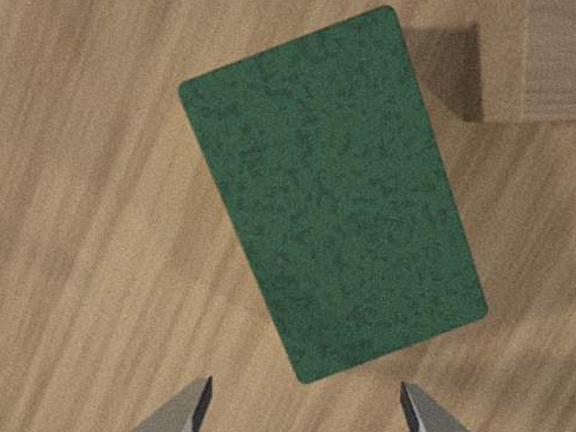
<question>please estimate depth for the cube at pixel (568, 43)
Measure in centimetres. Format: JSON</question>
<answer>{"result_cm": 13}</answer>
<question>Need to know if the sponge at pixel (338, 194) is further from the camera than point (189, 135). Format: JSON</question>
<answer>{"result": false}</answer>
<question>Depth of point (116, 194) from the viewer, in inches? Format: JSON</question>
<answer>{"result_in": 7}</answer>
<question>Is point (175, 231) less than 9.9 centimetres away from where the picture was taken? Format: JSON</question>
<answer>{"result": false}</answer>
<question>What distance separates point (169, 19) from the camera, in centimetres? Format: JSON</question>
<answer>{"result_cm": 17}</answer>
